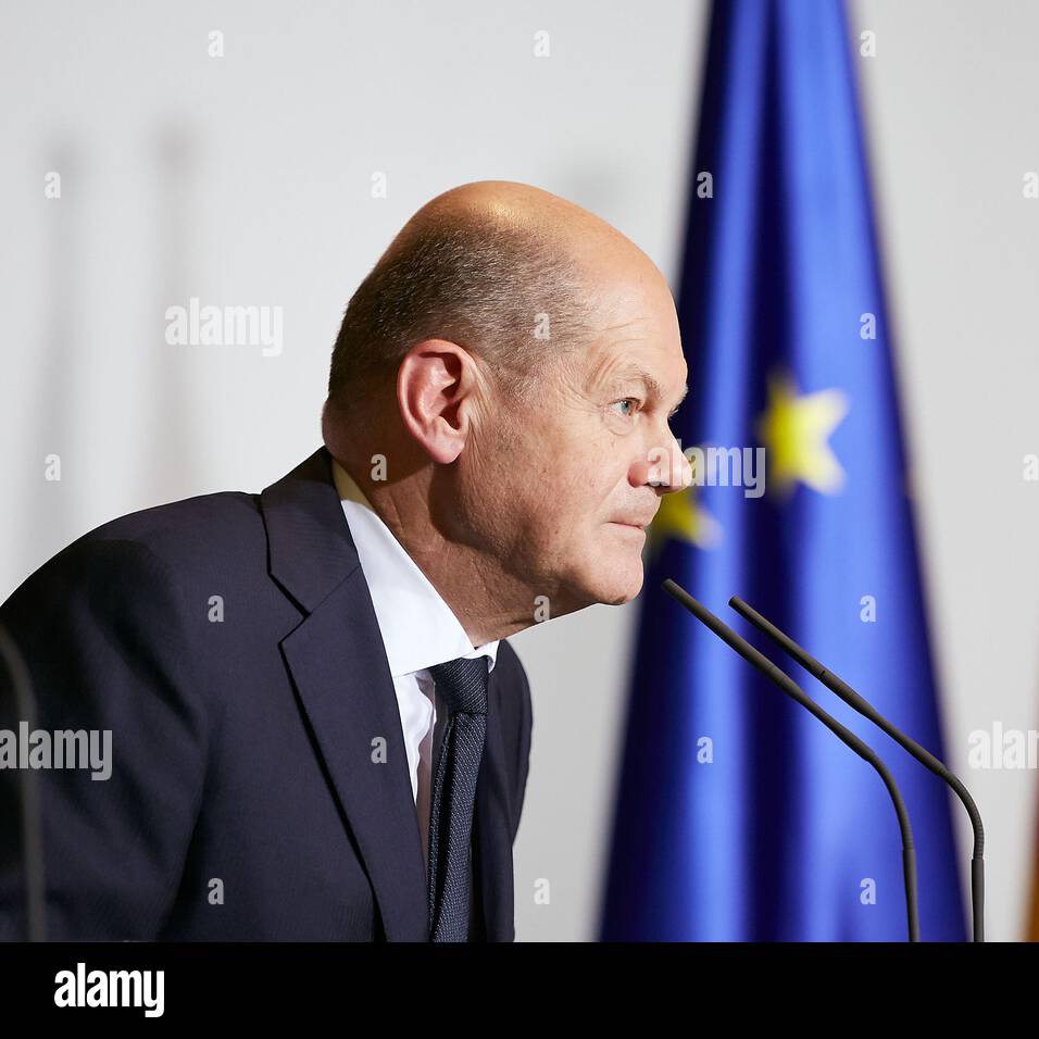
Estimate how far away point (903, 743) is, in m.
2.172
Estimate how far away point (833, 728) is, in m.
2.172
